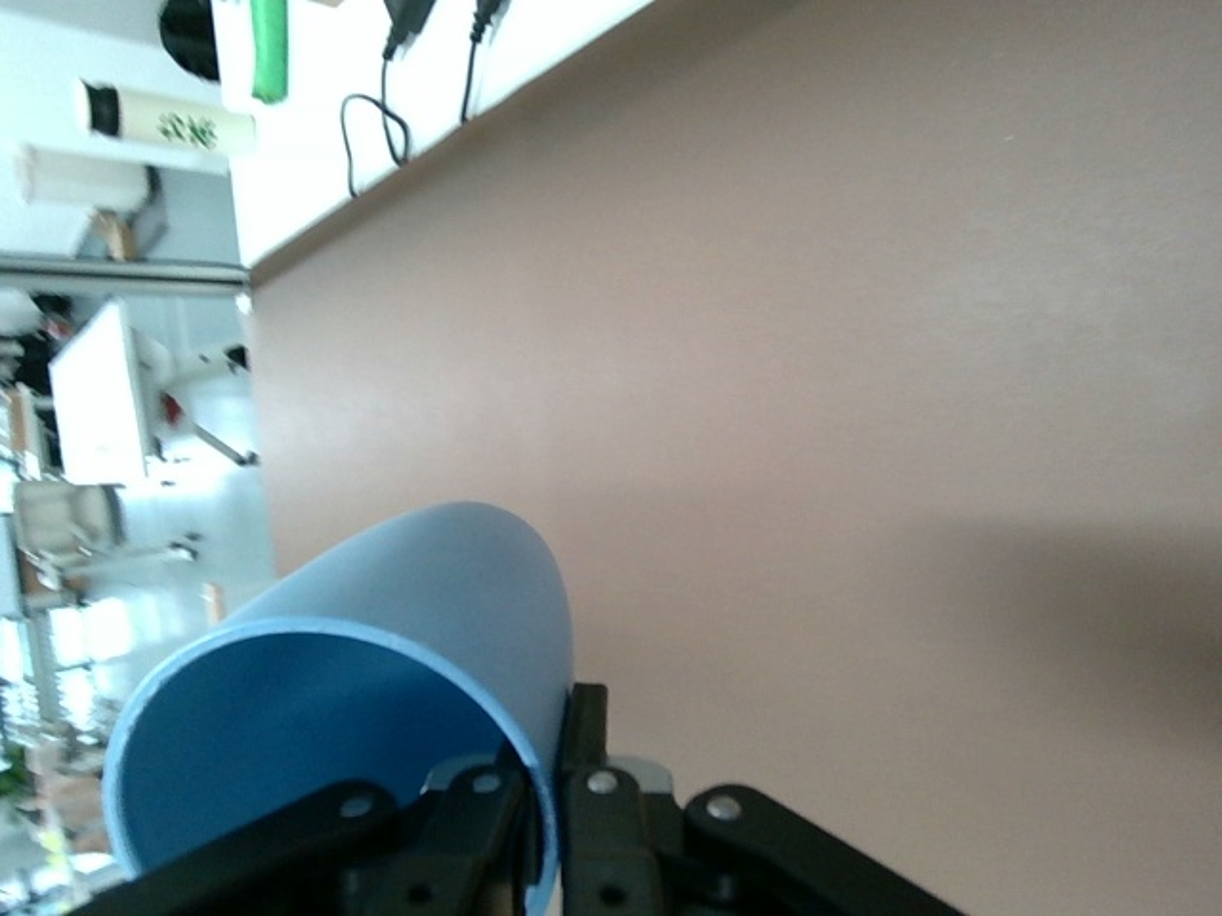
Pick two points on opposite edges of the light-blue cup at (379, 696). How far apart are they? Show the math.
Physical span ≈ 7.0 cm
Edge pixels: (151, 674), (561, 714)
Apparent span = √((561 - 151)² + (714 - 674)²) = 412 px
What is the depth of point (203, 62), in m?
1.95
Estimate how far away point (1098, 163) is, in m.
0.33
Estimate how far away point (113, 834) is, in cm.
12.3
